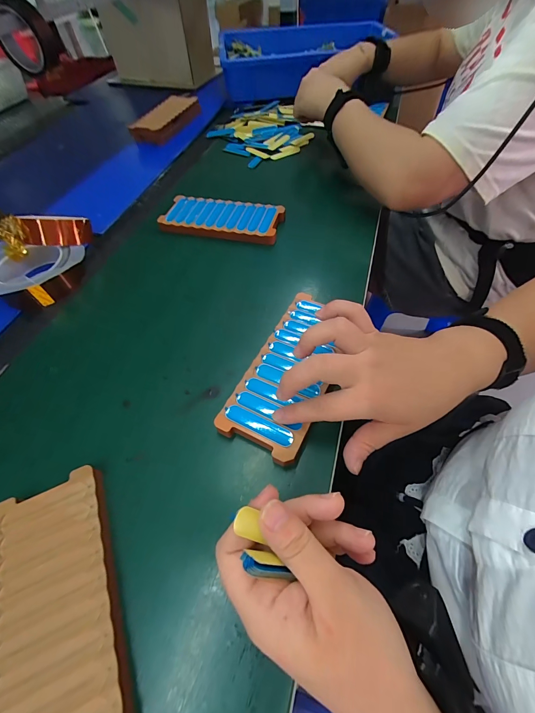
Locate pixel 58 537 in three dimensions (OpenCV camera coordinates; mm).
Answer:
(-150, 130, 214)

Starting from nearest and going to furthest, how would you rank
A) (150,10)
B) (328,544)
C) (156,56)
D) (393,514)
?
(328,544), (393,514), (150,10), (156,56)

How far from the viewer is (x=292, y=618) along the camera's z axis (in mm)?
143

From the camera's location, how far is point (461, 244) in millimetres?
587

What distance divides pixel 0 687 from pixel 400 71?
1.037 meters

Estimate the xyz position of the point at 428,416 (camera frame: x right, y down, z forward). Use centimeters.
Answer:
(12.2, 4.6, 22.6)

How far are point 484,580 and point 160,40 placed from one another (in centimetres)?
118.1

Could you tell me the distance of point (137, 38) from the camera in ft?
2.571

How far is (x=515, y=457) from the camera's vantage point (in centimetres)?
19.2

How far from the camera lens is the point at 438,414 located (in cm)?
22.8

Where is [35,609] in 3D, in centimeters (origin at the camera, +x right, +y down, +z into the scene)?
(-14.9, 16.3, 19.2)

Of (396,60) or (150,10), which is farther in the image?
(150,10)

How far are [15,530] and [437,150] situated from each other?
21.26 inches

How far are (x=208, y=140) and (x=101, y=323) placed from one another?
48.2 centimetres

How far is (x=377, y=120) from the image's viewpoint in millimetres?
394

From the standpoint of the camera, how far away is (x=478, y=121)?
13.09 inches

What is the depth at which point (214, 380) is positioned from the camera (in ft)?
0.973

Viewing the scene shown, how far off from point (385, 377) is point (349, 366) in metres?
0.027

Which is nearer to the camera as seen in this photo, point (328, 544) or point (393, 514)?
point (328, 544)

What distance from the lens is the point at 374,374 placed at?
0.218 m

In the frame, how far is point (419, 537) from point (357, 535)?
0.198m

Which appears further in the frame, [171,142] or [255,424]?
[171,142]

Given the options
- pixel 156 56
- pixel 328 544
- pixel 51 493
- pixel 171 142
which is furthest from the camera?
pixel 156 56
